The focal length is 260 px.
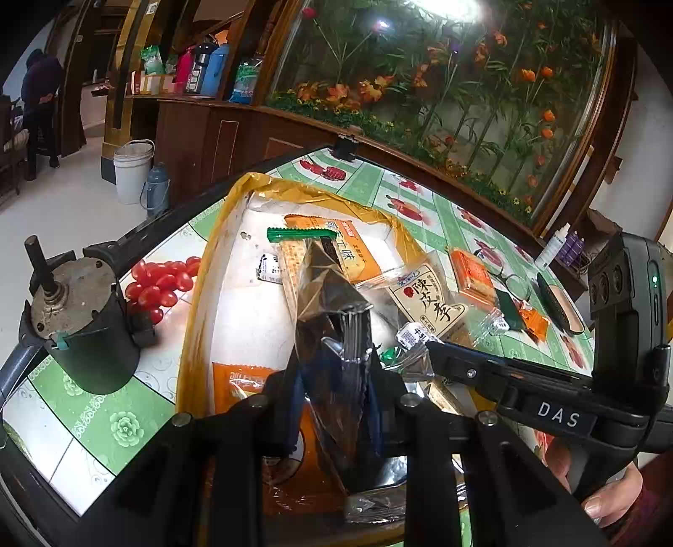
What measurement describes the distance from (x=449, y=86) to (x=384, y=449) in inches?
59.41

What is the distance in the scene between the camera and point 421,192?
0.618 m

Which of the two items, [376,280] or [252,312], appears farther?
[376,280]

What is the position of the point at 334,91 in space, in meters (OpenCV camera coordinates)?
(-0.003, -0.999, 1.079)

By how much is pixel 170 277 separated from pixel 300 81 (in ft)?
4.694

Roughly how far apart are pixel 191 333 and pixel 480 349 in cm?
26.3

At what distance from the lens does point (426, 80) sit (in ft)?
3.145

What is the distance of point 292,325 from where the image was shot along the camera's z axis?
0.597 ft

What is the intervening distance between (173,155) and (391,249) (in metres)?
1.545

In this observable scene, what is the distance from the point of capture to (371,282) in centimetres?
22.5

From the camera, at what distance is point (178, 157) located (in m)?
1.200

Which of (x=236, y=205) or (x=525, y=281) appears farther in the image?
(x=525, y=281)

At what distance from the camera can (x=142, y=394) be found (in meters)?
0.107

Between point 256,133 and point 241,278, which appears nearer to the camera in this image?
point 241,278

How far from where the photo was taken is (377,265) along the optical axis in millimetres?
247

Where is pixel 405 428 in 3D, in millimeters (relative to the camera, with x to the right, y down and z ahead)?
(22, 45, 69)

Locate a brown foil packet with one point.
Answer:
(332, 295)

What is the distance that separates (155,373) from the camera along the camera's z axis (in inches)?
4.74
